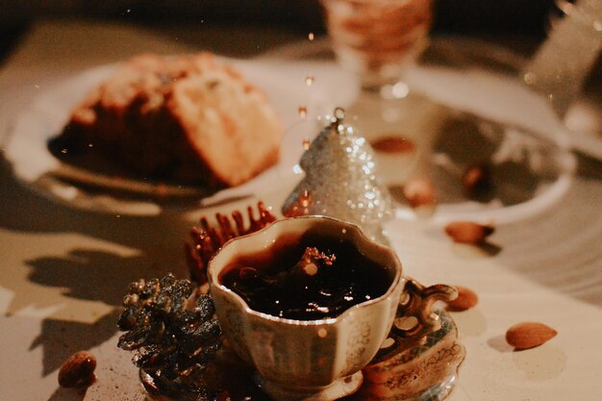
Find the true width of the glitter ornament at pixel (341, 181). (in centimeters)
5.4 cm
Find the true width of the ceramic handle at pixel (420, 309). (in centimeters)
2.6 cm
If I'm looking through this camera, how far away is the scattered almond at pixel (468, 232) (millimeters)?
The depth is 508 mm.
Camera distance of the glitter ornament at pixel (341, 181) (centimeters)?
Approximately 45.3 cm.
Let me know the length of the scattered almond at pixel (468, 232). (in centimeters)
Best guess, 2.2 cm.
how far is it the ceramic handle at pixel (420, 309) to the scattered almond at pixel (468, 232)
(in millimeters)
About 120 mm apart.
